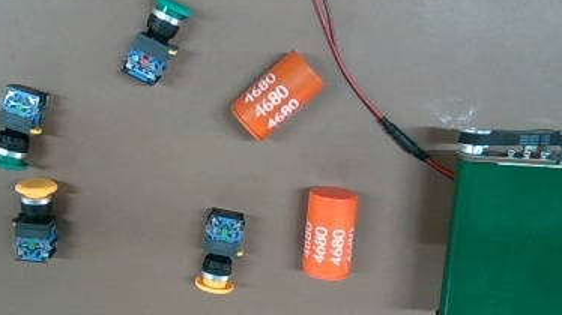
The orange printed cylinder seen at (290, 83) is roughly 4.5 cm across.
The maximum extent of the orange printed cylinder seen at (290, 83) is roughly 7.7 cm.
